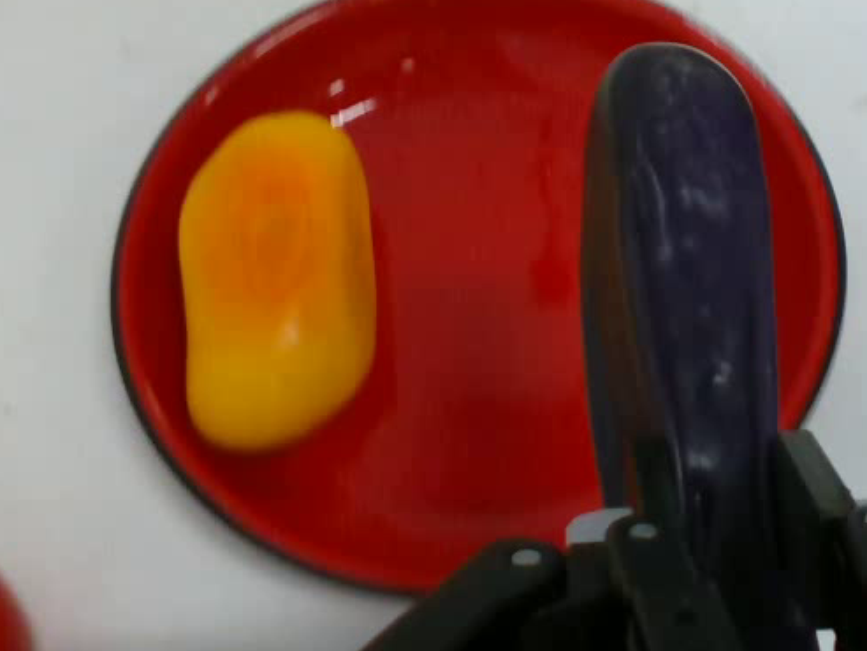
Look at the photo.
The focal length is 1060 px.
What's the actual width across the yellow-orange mango?
62 millimeters.
please estimate depth for the red plate
370 millimeters.
